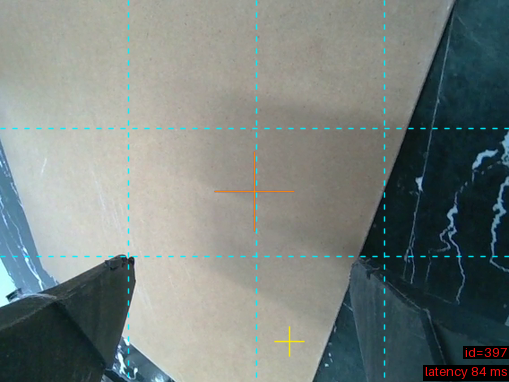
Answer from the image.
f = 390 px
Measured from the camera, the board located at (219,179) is 18 centimeters away.
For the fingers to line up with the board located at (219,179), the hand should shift 1 centimeter to the left.
